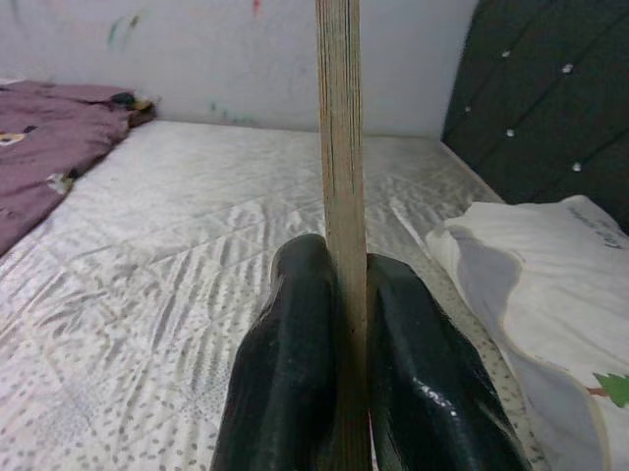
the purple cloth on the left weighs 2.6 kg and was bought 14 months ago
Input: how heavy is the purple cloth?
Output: the purple cloth weighs 2.6 kg.
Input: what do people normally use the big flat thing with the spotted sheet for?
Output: sleeping or resting on
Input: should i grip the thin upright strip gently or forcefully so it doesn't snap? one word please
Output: gently
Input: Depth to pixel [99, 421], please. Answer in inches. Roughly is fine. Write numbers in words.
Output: Eighteen inches
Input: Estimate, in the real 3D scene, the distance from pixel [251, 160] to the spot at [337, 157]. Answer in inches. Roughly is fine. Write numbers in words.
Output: Forty-four inches
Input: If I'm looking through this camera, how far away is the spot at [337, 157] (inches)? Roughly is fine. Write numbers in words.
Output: Four inches
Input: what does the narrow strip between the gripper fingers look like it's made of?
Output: wood
